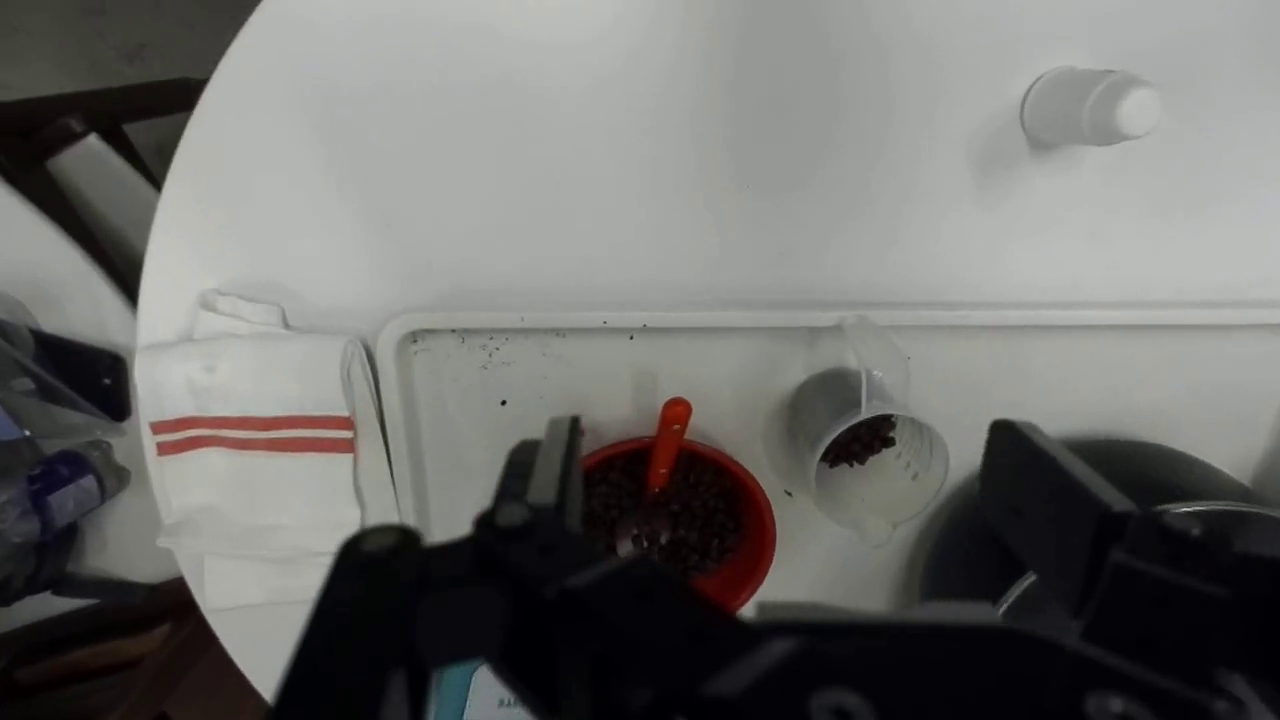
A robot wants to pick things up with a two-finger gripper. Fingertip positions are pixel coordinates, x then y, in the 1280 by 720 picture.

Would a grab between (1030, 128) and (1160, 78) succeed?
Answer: Yes

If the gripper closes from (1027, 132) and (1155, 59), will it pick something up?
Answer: Yes

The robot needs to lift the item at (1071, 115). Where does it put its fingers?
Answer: [[1039, 151], [1149, 58]]

